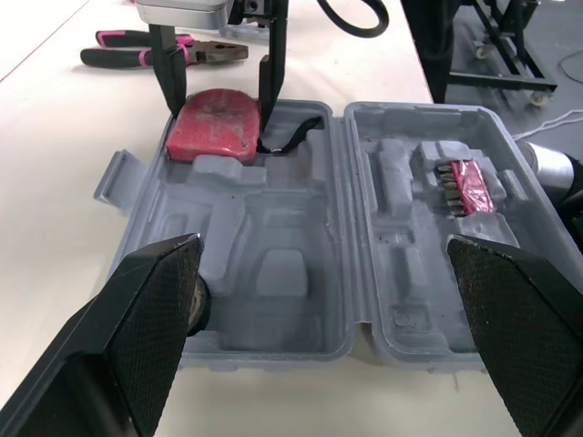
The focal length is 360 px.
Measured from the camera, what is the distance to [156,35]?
0.22 meters

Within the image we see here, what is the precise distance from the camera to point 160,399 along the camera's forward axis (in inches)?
2.85

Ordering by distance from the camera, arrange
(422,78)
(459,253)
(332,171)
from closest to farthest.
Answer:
(459,253)
(332,171)
(422,78)

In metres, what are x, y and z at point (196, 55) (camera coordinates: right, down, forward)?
(-0.091, -0.153, 0.338)

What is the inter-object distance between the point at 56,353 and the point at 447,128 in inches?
11.18

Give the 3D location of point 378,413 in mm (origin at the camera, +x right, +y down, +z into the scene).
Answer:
(38, 86, 156)

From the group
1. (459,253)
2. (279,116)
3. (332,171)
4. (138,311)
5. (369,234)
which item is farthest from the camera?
(279,116)

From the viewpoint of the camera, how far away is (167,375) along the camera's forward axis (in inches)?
2.95

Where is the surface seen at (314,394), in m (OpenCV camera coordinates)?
(0.010, 0.080, 0.160)

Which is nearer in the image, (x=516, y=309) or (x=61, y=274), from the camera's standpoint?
(x=516, y=309)

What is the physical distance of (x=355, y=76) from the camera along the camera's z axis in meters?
0.35

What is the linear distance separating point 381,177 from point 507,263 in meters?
0.17

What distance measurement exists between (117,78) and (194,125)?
0.481 feet

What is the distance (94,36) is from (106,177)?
0.28 meters

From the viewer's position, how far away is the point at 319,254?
0.20m

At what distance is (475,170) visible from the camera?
236 millimetres

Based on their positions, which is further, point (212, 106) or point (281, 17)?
point (212, 106)

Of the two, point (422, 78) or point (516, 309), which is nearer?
point (516, 309)

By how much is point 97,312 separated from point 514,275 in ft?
0.26

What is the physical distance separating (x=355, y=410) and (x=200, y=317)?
0.08 metres

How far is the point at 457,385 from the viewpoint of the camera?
164mm

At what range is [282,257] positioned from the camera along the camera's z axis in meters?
0.20

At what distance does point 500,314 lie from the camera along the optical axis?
77 mm
